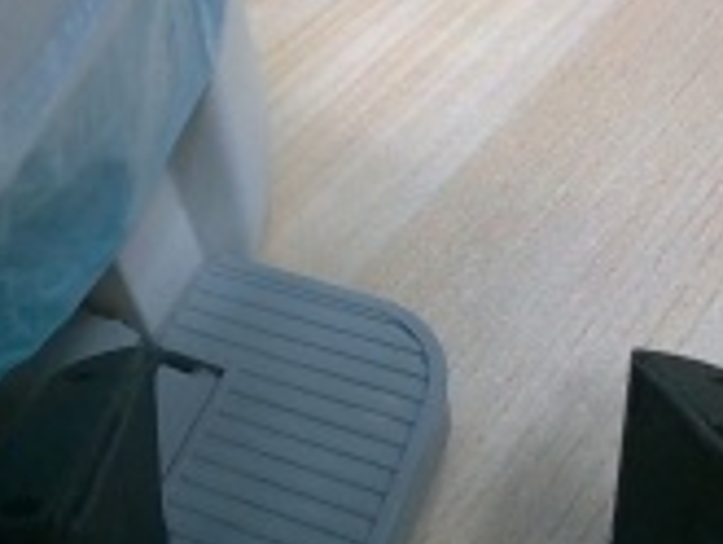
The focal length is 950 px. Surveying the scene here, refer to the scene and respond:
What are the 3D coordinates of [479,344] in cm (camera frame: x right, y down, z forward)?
(1.6, 1.0, 13.0)

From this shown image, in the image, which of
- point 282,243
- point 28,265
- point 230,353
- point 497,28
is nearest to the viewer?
point 28,265

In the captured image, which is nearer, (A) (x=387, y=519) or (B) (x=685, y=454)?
(B) (x=685, y=454)

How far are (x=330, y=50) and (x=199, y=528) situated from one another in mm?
95

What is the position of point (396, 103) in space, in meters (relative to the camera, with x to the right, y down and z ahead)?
(0.006, -0.028, 0.162)

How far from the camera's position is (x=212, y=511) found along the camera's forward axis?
10.9 cm

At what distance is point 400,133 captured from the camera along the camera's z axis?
0.516 ft

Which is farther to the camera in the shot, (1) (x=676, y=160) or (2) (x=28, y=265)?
(1) (x=676, y=160)

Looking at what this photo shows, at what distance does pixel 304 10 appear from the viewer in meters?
0.18

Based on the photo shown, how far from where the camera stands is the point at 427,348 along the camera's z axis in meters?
0.12

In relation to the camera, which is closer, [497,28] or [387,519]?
[387,519]

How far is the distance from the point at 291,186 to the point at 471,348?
1.65 inches

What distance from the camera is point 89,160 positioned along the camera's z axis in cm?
9.7

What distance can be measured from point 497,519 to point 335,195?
0.194ft

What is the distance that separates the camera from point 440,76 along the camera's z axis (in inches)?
6.49

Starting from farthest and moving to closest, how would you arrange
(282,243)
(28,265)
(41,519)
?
(282,243) > (28,265) > (41,519)

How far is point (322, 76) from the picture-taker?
0.17m

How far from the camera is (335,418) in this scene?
0.376 ft

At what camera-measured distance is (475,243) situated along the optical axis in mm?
141

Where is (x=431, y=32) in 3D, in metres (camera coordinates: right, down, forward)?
(0.012, -0.042, 0.172)

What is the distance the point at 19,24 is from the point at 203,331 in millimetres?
52

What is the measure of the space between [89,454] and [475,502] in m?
0.06
